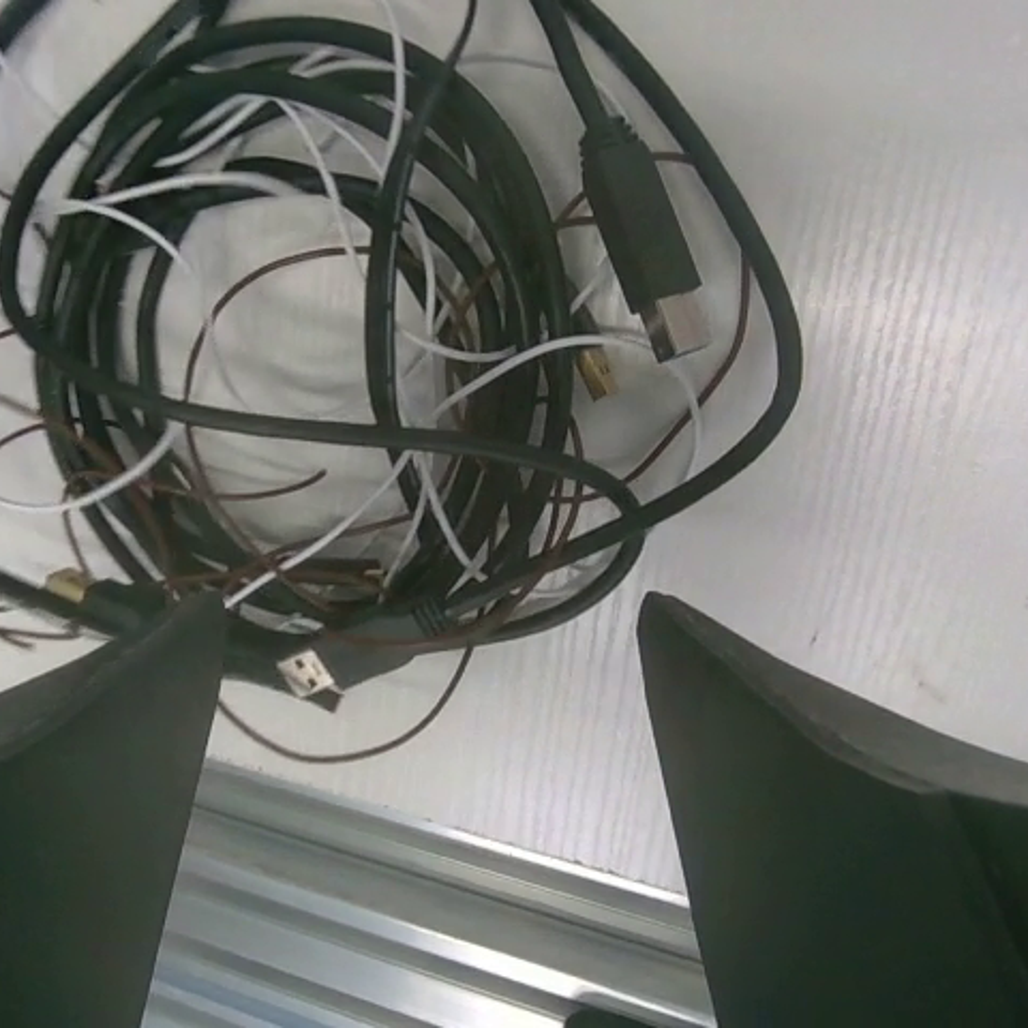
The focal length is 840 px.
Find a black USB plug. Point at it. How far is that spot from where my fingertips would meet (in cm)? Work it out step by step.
Where the fingertips would meet: pixel (425, 624), depth: about 14.9 cm
Black USB plug: pixel (628, 193), depth: about 17.6 cm
Forward = object depth - fingertip depth = 17.6 - 14.9 = 2.7 cm
Right of the fingertips: about 4.3 cm
Down from the fingertips: about -8.8 cm
Distance = sqrt(forward^2 + right^2 + down^2) = sqrt(2.7^2 + 4.3^2 + (-8.8)^2) = 10.2 cm
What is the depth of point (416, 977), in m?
0.282
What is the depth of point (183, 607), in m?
0.134
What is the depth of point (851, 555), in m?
0.204
